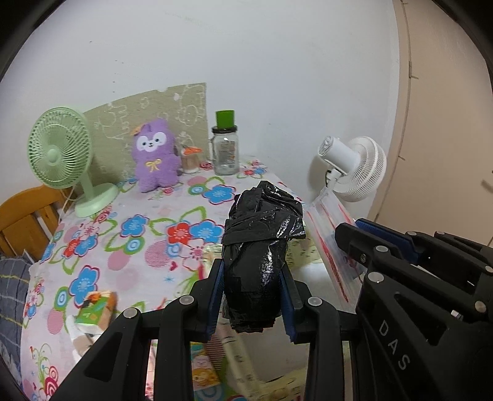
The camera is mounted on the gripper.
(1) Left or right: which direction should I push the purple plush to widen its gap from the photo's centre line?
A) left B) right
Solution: A
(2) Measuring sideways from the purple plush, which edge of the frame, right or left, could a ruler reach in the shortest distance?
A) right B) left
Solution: B
